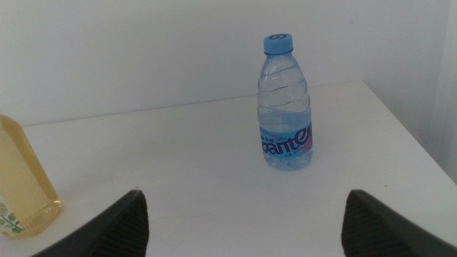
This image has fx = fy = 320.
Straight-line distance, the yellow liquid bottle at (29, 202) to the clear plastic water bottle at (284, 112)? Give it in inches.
The Euclidean distance from the yellow liquid bottle at (29, 202) to the clear plastic water bottle at (284, 112) measures 12.5 inches.
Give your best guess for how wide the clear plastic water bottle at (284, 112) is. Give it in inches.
Width-wise, the clear plastic water bottle at (284, 112) comes in at 2.4 inches.
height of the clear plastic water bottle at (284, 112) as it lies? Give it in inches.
The clear plastic water bottle at (284, 112) rises 6.4 inches from the table.
